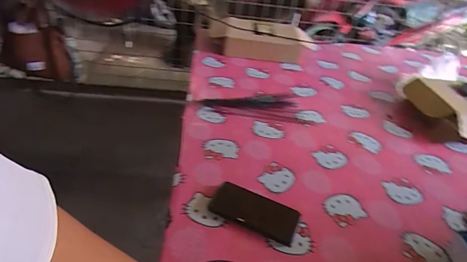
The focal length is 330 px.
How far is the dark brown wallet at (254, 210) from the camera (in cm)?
62.4
